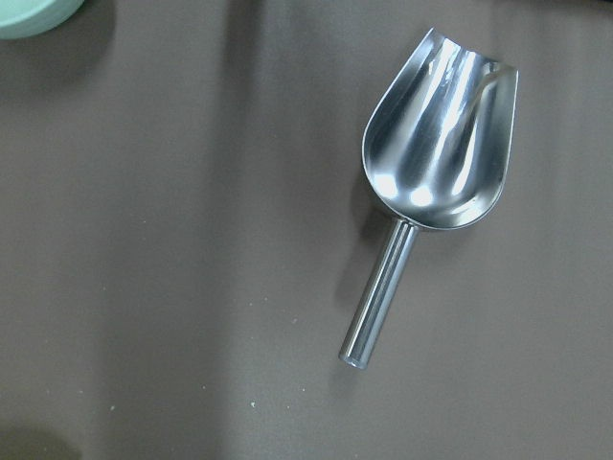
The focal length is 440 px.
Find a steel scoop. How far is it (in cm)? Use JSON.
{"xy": [436, 154], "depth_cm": 29.9}
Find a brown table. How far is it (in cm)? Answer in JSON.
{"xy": [172, 287], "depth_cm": 31.1}
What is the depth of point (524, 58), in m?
0.329
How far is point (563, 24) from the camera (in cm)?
33.1
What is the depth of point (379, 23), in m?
0.323
